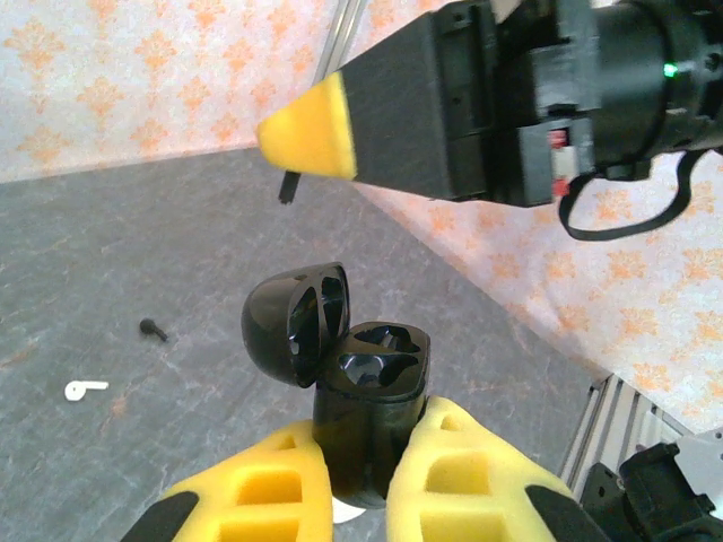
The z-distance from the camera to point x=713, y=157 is 568 mm.
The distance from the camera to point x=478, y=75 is 147 mm.
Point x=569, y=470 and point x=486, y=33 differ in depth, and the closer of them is point x=486, y=33.
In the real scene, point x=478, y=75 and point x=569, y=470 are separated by 549 mm, point to point.
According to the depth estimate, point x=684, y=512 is 372 mm from the camera.
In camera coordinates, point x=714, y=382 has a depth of 648 mm.
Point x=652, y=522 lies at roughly 389 mm from the camera.
